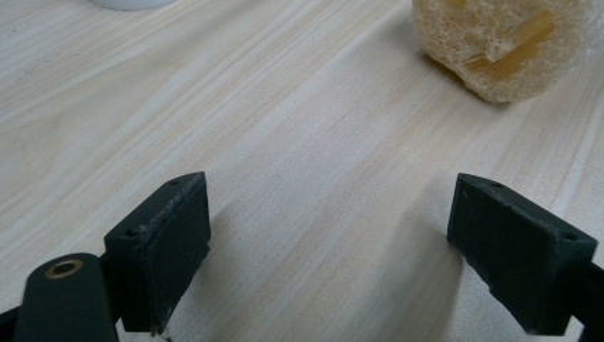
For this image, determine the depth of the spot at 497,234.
I'd estimate 7.4 centimeters.
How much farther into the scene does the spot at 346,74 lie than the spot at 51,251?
Close to 3.7 centimeters.
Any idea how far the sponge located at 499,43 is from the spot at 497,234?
7.3 centimeters or so.
